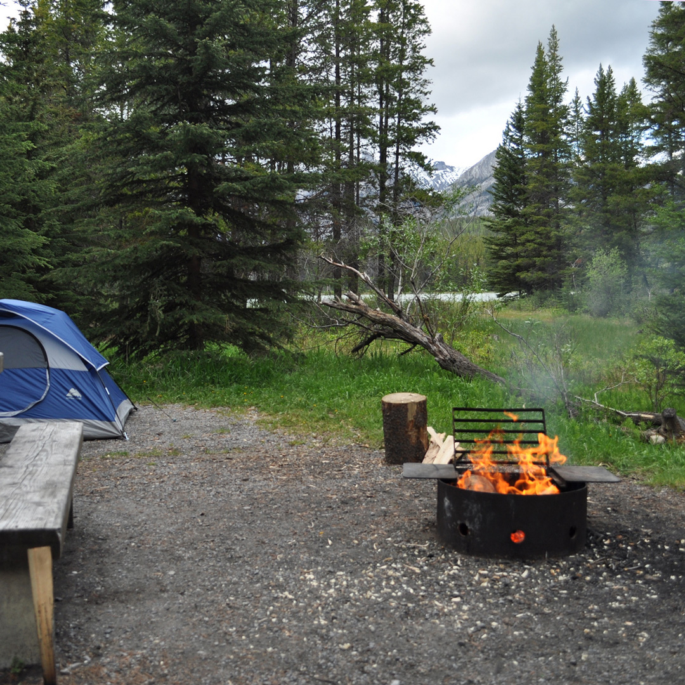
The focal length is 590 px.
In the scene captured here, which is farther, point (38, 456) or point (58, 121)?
point (58, 121)

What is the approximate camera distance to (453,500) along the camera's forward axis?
11.7 feet

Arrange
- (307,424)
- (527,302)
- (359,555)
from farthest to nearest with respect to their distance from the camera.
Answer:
(527,302) → (307,424) → (359,555)

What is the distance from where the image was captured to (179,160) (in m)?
8.79

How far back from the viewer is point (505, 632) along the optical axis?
2766mm

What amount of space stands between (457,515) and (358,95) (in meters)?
21.2

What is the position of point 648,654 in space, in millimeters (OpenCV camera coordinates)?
(1326, 1354, 2561)

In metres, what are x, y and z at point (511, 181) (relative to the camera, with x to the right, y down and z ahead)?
(9.41, -8.95, 32.88)

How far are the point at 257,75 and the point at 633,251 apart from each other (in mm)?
22010

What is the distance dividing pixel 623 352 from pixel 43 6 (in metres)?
24.0

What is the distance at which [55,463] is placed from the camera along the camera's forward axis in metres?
3.35

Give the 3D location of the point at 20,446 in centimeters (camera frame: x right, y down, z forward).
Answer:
(-200, 65, 368)

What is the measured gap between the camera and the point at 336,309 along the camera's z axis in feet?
31.6

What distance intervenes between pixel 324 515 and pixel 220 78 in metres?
7.73

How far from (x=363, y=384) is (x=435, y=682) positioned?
20.3ft

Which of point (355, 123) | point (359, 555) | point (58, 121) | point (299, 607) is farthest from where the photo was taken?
point (355, 123)

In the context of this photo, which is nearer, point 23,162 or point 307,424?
point 307,424

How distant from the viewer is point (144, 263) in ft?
31.1

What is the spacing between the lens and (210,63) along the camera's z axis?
8.84 m

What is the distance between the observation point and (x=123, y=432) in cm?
667

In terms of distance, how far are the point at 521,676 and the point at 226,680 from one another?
1217mm

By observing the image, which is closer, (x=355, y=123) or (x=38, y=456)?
(x=38, y=456)

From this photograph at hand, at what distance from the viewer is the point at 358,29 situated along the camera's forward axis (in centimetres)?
2053
